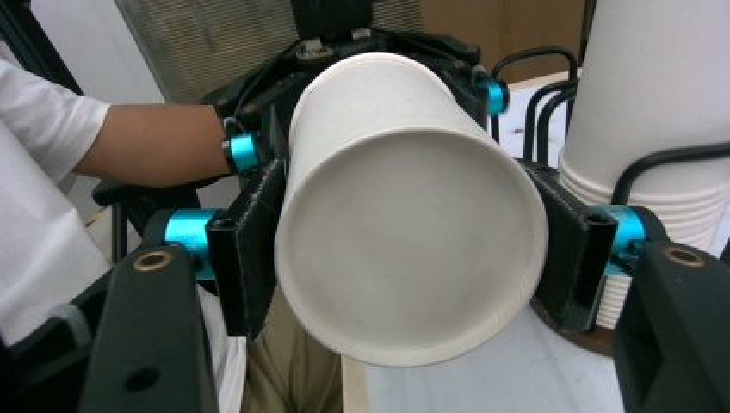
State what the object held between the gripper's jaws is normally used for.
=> Holding drinks
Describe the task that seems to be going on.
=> Gripping and moving a paper cup
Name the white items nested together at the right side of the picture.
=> Stacked paper cups
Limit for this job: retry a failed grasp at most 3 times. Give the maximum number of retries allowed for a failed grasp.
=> 3 retries
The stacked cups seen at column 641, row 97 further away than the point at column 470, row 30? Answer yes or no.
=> No.
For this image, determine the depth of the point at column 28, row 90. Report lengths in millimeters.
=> Approx. 320 mm.
